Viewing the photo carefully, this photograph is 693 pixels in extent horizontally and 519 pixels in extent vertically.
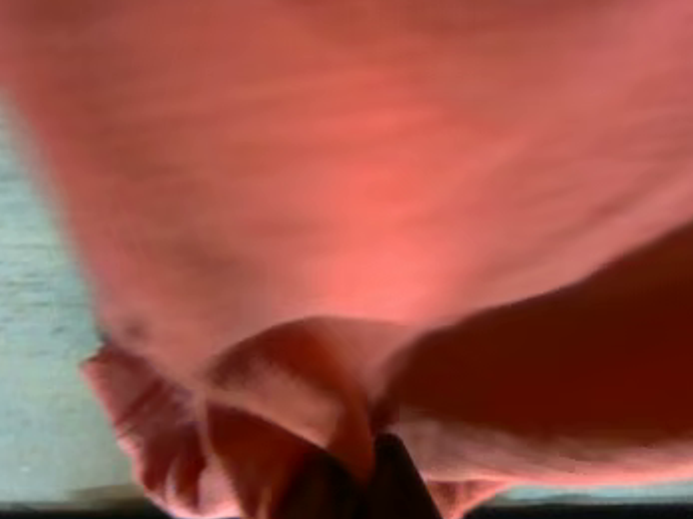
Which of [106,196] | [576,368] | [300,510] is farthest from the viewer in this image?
[576,368]

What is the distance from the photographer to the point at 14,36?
75 millimetres

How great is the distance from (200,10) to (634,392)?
0.348 feet

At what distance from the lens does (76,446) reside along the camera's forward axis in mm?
207

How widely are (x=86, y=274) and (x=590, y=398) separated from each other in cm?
9.9

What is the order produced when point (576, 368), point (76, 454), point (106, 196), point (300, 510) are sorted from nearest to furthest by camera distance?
1. point (300, 510)
2. point (106, 196)
3. point (576, 368)
4. point (76, 454)

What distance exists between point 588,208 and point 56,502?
0.251 m

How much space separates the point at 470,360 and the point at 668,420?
1.63 inches

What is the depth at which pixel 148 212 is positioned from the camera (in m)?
0.099

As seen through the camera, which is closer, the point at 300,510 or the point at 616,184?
the point at 300,510

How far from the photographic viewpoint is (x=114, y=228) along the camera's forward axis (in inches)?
4.03

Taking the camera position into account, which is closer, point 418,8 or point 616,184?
point 418,8

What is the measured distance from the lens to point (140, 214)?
0.100 m

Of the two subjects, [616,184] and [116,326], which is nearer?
[616,184]

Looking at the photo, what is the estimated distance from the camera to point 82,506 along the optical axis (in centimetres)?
27.7

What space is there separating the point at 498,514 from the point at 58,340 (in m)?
0.228

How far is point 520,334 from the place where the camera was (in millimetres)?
125

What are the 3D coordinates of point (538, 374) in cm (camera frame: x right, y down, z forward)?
(3.8, 2.3, 12.8)

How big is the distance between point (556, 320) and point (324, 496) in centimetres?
6.7

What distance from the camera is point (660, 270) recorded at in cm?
11.5

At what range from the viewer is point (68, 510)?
283 millimetres

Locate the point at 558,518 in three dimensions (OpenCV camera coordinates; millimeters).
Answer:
(99, 120, 301)

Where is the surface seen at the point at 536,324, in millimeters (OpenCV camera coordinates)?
(37, 12, 124)
